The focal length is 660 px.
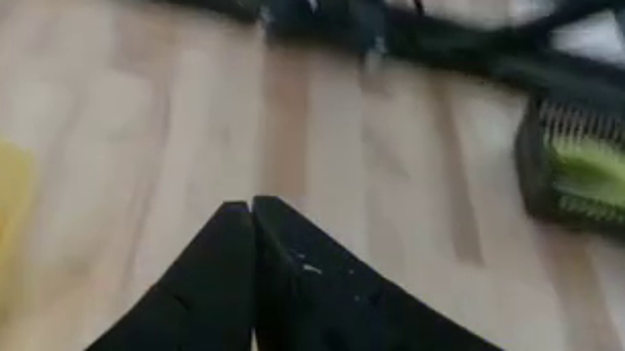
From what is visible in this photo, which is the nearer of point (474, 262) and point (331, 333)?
point (331, 333)

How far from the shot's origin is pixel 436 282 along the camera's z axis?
487 millimetres

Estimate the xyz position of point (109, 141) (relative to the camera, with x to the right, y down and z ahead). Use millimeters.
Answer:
(-148, -24, 467)

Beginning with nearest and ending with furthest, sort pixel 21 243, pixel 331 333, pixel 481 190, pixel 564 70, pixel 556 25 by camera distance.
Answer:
pixel 331 333
pixel 21 243
pixel 481 190
pixel 556 25
pixel 564 70

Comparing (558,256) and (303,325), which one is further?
(558,256)

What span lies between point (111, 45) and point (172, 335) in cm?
51.1

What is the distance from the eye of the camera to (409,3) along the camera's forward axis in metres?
0.685

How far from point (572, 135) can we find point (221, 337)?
575 mm

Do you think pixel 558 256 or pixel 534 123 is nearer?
pixel 558 256

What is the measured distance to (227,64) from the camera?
56.4 centimetres

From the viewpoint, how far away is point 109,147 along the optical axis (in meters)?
0.464

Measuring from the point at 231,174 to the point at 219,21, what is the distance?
18.2 centimetres

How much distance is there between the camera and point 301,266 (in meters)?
0.082

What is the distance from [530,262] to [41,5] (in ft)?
1.455

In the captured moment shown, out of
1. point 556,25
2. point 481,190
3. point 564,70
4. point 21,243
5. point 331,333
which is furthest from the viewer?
point 564,70

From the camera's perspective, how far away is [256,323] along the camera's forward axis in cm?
9.3

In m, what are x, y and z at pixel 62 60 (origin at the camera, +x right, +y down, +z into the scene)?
(-0.201, -0.092, 0.504)

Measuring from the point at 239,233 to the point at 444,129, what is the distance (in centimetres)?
52.3

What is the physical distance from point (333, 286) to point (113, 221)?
1.232ft

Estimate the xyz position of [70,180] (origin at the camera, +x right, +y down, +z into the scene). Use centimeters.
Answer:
(-16.5, 0.4, 43.5)

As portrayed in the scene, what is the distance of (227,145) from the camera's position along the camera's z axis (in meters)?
0.504

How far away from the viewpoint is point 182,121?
505 mm

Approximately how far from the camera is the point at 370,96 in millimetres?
596
